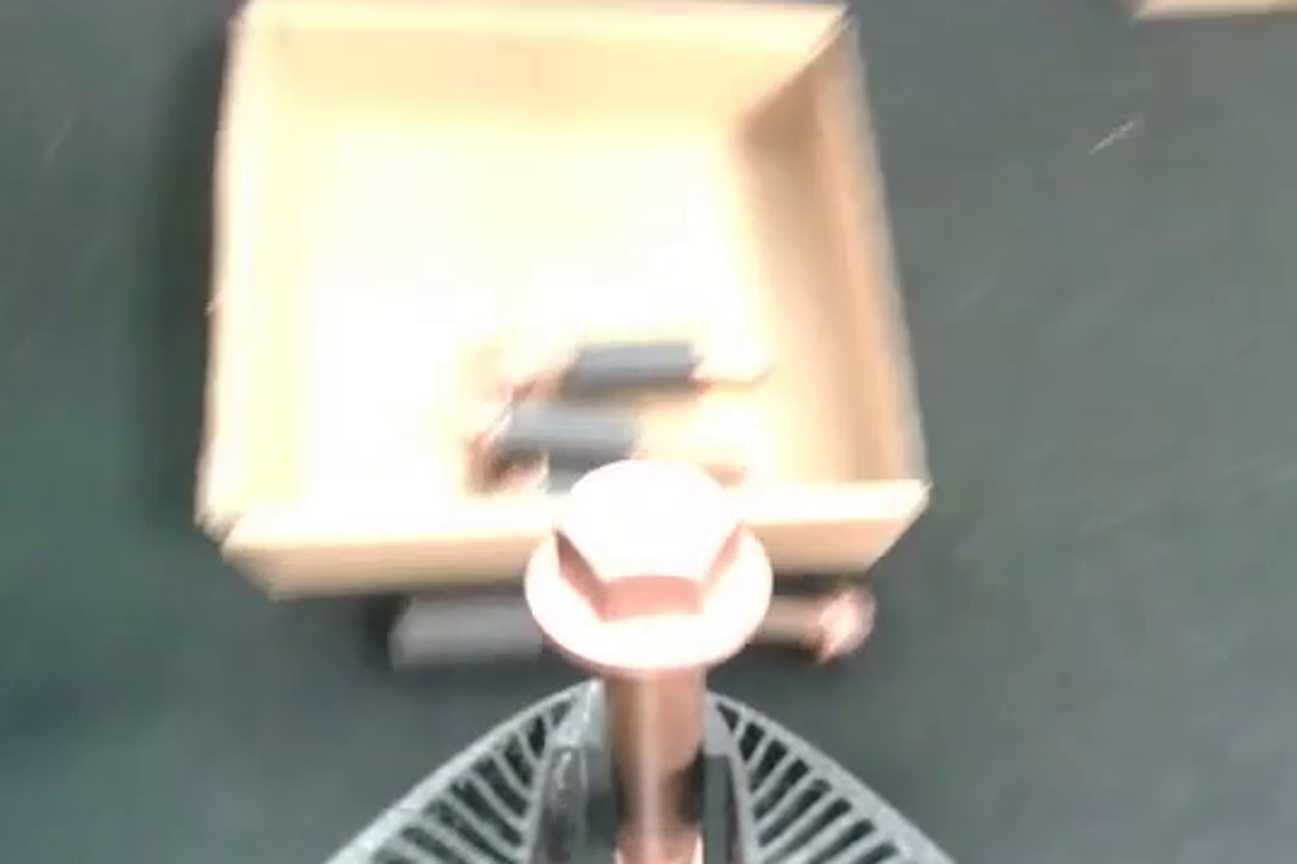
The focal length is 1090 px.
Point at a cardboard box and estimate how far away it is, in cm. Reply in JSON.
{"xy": [451, 158], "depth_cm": 31.7}
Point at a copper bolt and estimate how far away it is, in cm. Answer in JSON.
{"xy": [649, 582], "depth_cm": 9.8}
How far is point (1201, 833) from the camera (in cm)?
26.6
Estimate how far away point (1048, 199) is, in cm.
34.0
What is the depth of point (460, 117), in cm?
31.4
